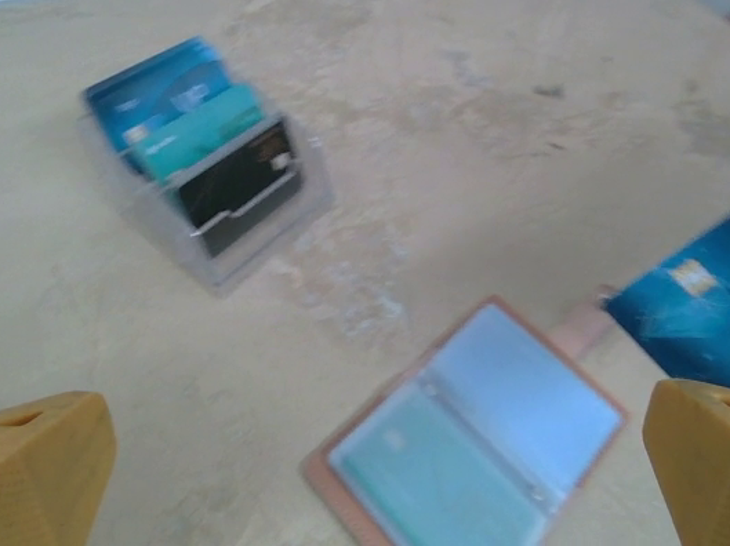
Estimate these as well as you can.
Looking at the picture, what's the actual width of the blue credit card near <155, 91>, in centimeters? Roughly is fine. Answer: approx. 4 cm
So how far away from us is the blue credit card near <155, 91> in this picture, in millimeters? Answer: approx. 328 mm
